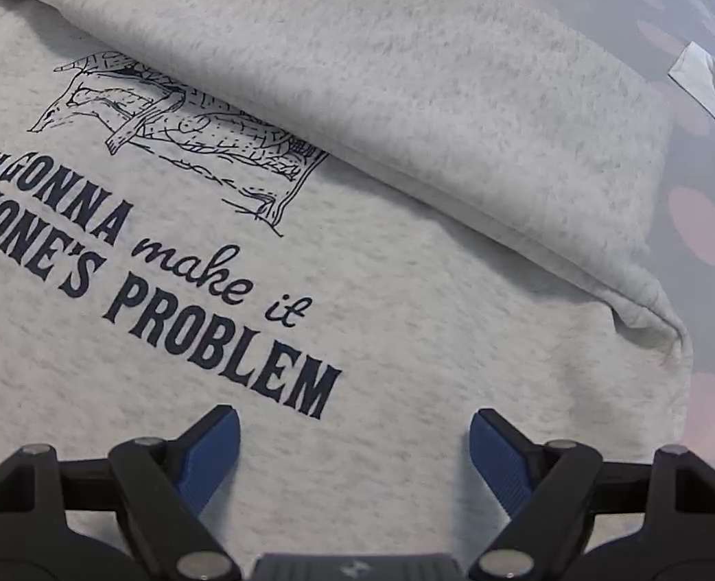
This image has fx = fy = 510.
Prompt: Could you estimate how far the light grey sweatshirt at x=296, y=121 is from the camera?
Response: The camera is 207 mm from the light grey sweatshirt at x=296, y=121.

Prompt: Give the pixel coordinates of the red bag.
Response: I can't see the red bag here.

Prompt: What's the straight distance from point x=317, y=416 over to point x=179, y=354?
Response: Around 52 mm.

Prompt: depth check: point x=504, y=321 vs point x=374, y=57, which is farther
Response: Point x=374, y=57, I'd say.

